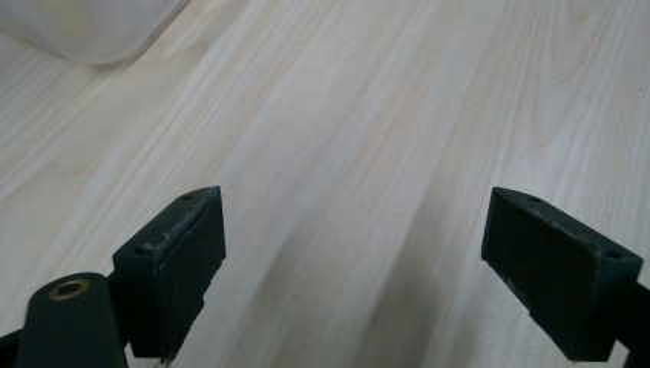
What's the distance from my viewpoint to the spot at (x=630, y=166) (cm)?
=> Roughly 13.8 cm.
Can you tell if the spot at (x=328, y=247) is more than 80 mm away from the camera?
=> yes
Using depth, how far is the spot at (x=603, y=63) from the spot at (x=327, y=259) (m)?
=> Straight line: 0.163 m.
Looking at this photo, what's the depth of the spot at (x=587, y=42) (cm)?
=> Close to 16.5 cm.
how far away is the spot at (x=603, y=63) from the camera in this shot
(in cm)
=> About 15.9 cm.
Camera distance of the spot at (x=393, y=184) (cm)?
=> Roughly 13.8 cm.
